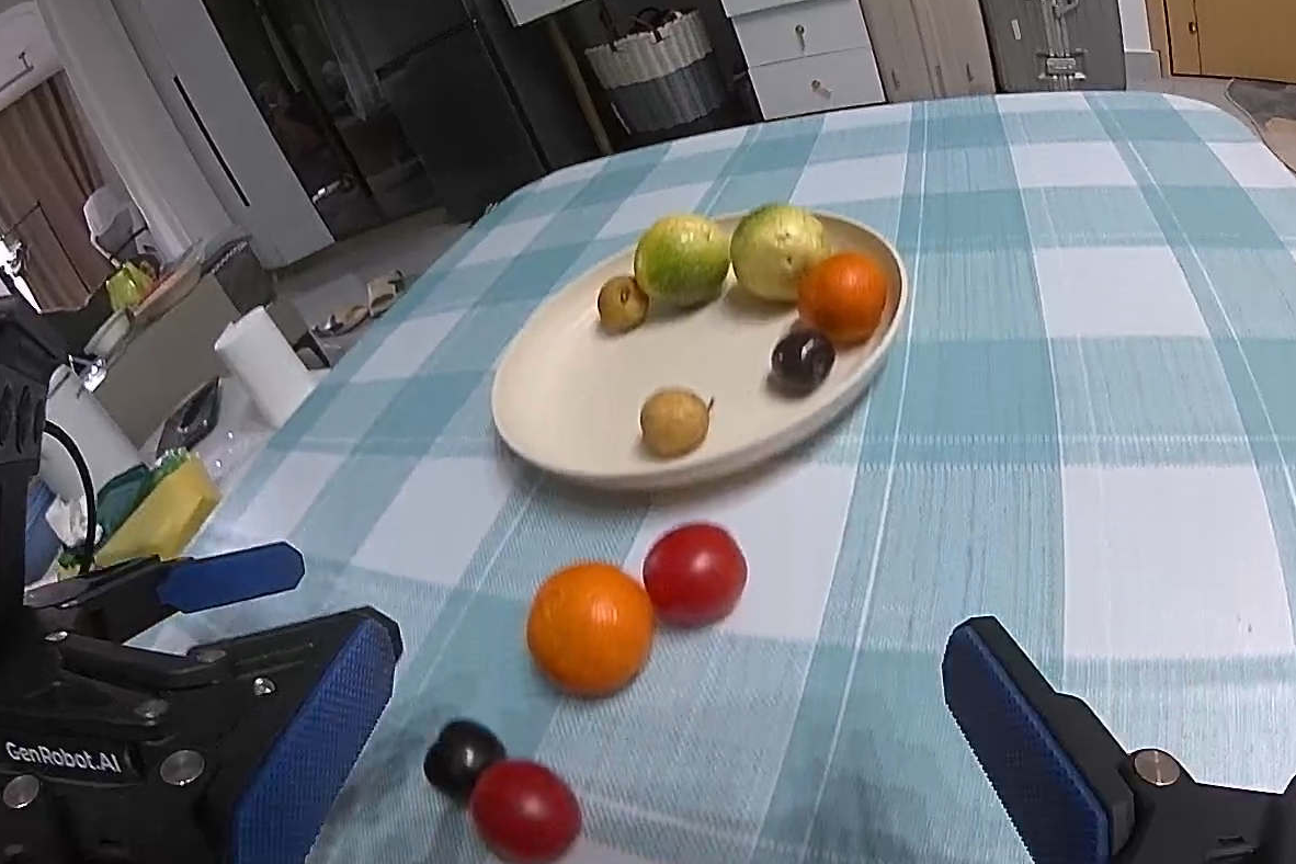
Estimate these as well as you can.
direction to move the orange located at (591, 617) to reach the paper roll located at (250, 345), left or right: left
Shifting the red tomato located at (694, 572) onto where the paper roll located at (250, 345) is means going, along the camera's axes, 45.5cm left, 14.0cm up and 41.8cm forward.
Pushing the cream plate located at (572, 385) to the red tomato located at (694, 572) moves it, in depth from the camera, closer
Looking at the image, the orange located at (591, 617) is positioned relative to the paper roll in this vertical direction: down.
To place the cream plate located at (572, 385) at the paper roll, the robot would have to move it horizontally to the left in the image.
